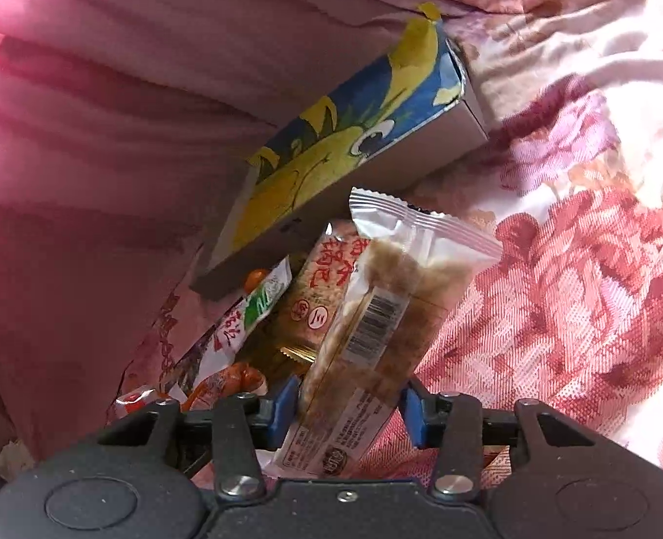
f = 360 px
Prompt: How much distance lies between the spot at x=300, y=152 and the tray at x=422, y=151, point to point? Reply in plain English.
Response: The vector from the spot at x=300, y=152 to the tray at x=422, y=151 has a length of 11.2 in.

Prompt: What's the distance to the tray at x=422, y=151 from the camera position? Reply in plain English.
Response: The camera is separated from the tray at x=422, y=151 by 8.9 in.

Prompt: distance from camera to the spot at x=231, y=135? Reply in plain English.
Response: Relative to the camera, the spot at x=231, y=135 sits at a depth of 22.4 in.

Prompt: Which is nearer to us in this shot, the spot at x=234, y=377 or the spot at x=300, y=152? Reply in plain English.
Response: When the spot at x=234, y=377 and the spot at x=300, y=152 are compared by distance to the camera, the closer is the spot at x=234, y=377.

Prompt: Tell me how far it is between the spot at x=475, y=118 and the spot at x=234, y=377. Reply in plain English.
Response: The spot at x=234, y=377 lies at a distance from the spot at x=475, y=118 of about 9.0 in.

